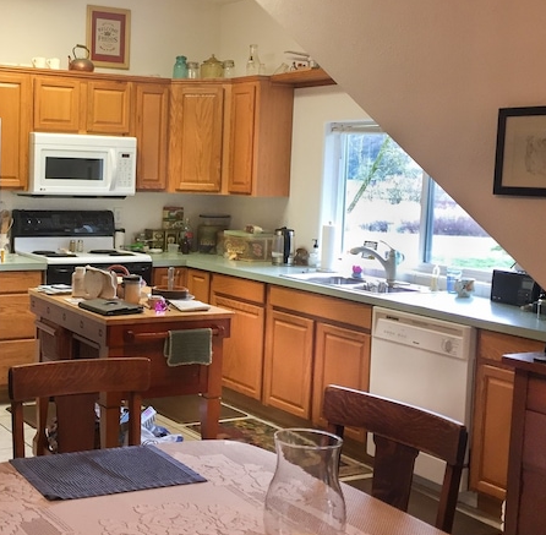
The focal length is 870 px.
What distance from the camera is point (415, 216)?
519 centimetres

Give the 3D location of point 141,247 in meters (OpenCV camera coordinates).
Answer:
(-0.97, -0.14, 6.38)

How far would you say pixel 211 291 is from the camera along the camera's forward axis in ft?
18.9

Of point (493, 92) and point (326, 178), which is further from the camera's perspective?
point (326, 178)

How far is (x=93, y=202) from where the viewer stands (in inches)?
248

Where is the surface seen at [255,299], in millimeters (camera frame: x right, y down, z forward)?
(-109, 194, 5328)

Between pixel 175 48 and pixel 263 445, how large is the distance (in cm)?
324

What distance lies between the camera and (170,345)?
377 centimetres

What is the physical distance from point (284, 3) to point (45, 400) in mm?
2048

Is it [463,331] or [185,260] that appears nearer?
[463,331]

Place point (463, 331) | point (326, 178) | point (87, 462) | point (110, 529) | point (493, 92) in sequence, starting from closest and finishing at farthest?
point (110, 529)
point (87, 462)
point (493, 92)
point (463, 331)
point (326, 178)

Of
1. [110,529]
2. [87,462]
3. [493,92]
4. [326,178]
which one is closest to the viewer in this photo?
[110,529]

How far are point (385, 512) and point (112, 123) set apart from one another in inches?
183

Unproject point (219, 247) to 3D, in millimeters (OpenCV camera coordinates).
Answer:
(-401, -148, 6547)

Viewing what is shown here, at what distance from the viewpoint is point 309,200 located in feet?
19.3

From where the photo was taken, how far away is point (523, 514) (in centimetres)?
283

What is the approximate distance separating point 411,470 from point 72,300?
2.31 m

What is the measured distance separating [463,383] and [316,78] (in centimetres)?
246

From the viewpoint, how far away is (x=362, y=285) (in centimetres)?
503

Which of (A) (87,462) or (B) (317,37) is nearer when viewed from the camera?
(A) (87,462)

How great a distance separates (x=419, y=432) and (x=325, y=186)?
3881 mm

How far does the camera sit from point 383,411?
2.05 metres

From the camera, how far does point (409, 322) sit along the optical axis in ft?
13.7
